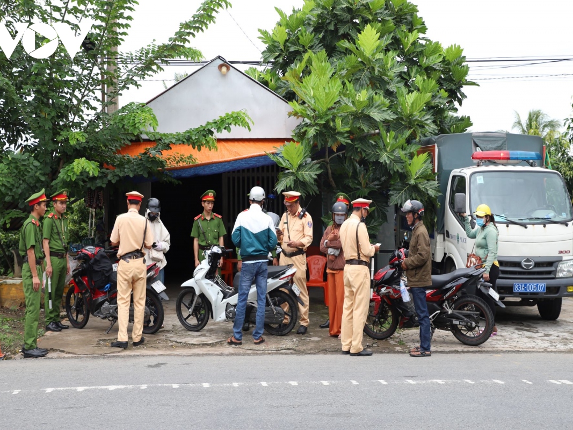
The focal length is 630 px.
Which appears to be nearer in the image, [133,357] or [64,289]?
[133,357]

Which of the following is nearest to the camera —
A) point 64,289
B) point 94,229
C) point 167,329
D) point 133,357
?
point 133,357

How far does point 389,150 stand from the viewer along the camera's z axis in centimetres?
1012

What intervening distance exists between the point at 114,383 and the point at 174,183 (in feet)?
17.2

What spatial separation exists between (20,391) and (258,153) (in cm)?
587

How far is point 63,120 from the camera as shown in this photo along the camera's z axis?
994 cm

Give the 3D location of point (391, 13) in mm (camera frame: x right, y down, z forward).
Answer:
(2100, -4023, 12476)

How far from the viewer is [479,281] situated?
320 inches

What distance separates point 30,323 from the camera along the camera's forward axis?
284 inches

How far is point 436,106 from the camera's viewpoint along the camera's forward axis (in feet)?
40.7

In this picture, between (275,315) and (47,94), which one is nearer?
(275,315)

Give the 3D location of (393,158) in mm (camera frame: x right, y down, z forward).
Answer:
(1738, -908, 10116)

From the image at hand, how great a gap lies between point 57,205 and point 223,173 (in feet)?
16.6

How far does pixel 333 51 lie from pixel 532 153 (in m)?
4.74

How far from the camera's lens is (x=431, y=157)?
10772 millimetres

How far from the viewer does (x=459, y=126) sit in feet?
41.2

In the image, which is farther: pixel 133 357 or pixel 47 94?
pixel 47 94

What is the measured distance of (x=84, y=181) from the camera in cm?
986

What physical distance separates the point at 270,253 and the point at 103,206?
505cm

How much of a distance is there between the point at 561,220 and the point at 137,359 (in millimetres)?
6239

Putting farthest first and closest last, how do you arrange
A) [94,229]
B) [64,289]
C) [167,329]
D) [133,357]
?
[94,229] > [64,289] > [167,329] > [133,357]

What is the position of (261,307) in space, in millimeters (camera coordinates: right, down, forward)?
(-317, 1157, 7856)

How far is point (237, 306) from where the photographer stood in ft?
25.7
